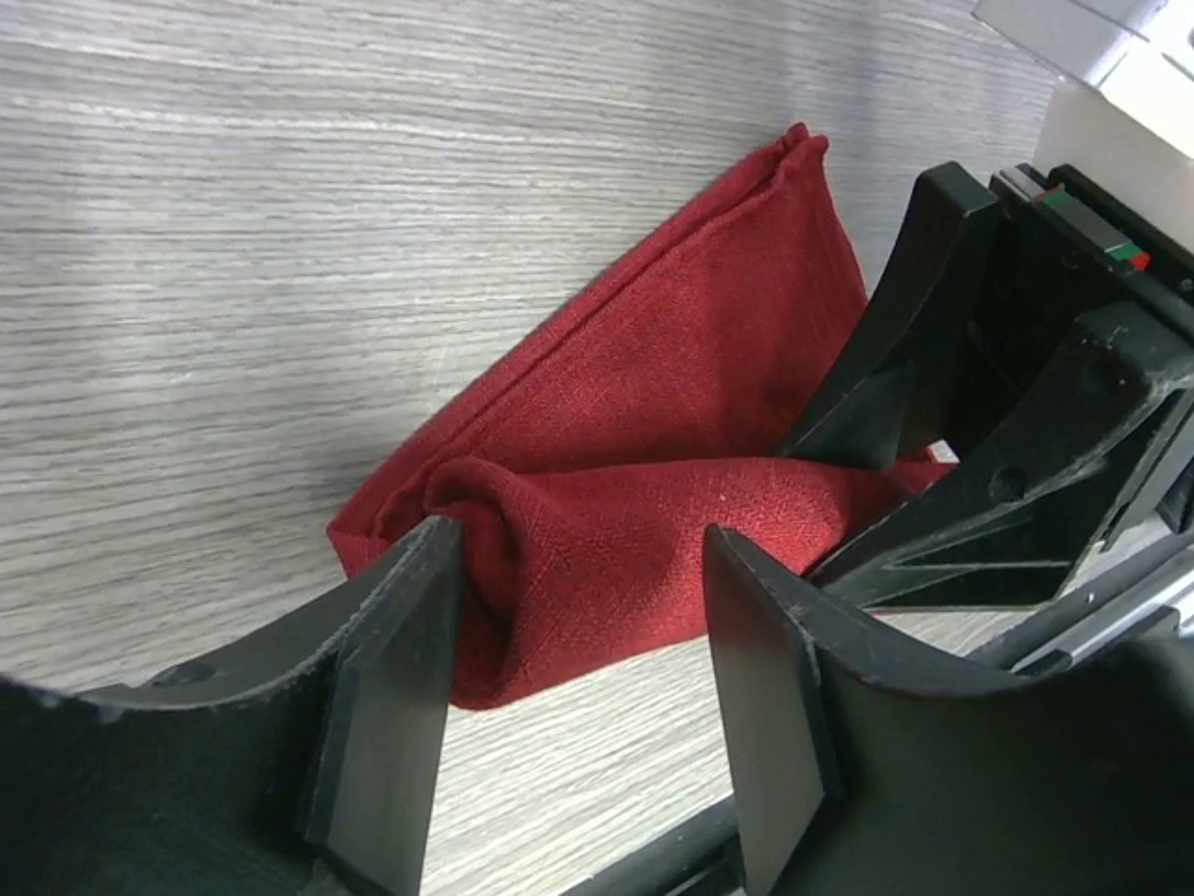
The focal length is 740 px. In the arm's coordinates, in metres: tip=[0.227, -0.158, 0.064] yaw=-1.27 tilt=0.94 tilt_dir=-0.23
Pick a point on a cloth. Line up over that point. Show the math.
Cloth: at (624, 430)
Spot straight below the gripper: (539, 527)
Error right in the image: about 0.049 m
Error up in the image: about 0.017 m
Image right, in the arm's axes = (cos(yaw), sin(yaw)) = (cos(-1.27), sin(-1.27)) = (0.296, -0.955)
Image up, in the arm's axes = (-sin(yaw), cos(yaw)) = (0.955, 0.296)
Move = error right * image right + error up * image up = 0.049 * (0.296, -0.955) + 0.017 * (0.955, 0.296) = (0.031, -0.042) m
Goal = tip + move = (0.227, -0.158) + (0.031, -0.042) = (0.258, -0.200) m
Distance to move = sqrt(0.031^2 + (-0.042)^2) = 0.052 m
Already lined up (within 0.02 m)? 0.052 >= 0.02, so no
